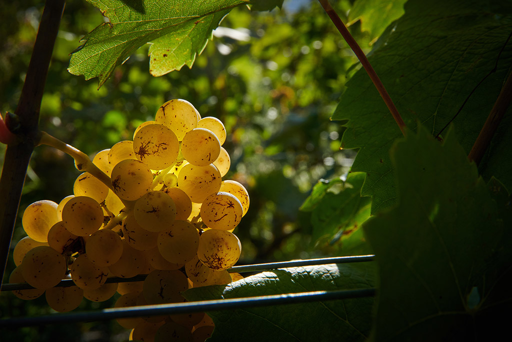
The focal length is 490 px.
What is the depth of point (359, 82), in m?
0.212
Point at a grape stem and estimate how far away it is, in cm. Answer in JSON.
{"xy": [79, 160], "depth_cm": 14.8}
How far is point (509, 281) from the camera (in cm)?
12.5
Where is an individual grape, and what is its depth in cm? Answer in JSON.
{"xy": [156, 146], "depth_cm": 15.5}
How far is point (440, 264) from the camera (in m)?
0.117
